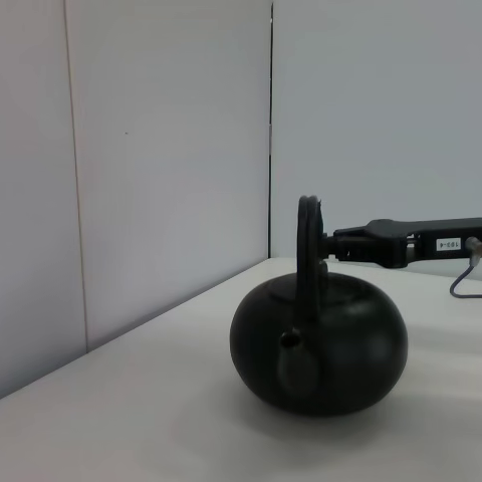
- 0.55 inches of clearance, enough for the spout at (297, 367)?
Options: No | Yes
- No
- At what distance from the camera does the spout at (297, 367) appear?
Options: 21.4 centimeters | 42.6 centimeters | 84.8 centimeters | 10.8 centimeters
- 42.6 centimeters
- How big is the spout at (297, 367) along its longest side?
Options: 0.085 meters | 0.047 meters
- 0.047 meters
